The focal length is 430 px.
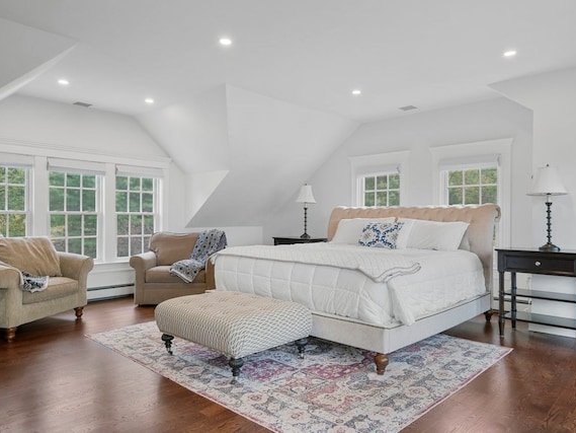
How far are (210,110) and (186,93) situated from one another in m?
0.32

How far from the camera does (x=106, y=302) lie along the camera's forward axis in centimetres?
539

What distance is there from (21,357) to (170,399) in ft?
5.04

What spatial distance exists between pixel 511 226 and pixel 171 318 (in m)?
3.88

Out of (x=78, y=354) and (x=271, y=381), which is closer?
(x=271, y=381)

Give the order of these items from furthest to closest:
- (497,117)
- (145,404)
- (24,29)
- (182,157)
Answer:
(182,157) → (497,117) → (24,29) → (145,404)

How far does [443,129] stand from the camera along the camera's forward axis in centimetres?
552

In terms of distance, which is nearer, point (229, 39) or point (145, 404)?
point (145, 404)

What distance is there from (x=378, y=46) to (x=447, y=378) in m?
2.57

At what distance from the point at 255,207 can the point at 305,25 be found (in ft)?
12.7

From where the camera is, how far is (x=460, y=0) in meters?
2.82

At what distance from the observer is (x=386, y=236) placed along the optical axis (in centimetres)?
452

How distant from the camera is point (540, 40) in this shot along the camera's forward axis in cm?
343

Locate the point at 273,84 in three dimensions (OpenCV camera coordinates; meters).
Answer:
(-0.15, -1.39, 4.56)

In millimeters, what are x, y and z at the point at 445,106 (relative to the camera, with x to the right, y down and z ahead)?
(1966, -1363, 5452)

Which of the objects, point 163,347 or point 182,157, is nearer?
point 163,347

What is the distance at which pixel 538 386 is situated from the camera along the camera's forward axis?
279 cm

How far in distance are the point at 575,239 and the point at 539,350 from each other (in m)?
1.14

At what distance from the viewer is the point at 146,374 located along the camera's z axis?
2922 mm

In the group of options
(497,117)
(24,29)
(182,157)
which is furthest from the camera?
(182,157)

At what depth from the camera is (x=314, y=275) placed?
3.25 m

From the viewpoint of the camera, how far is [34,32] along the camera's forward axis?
10.5 ft

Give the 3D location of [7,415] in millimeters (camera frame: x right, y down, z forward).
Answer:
(-1521, 1076, 2296)
